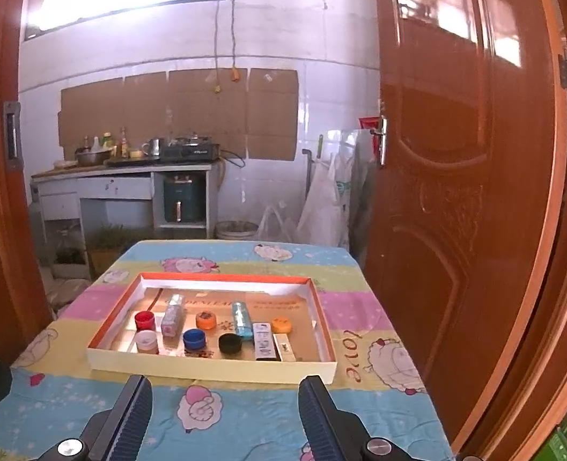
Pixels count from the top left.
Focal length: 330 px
> Estimate the distance between the camera and point column 170, row 178. (Unit: metres) Round it.
about 1.9 m
> Checking: how far is point column 288, row 55 from my camera right now in metres? Round it.
about 2.1 m
> Is point column 357, row 223 set back farther from the camera than point column 211, row 301? Answer yes or no.
yes
